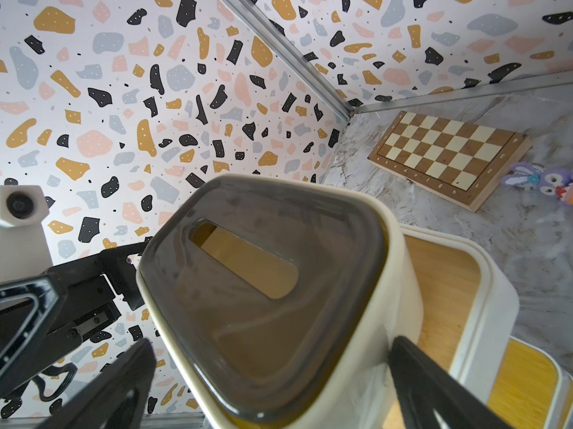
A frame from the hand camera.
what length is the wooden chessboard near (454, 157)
Somewhere around 0.235 m.

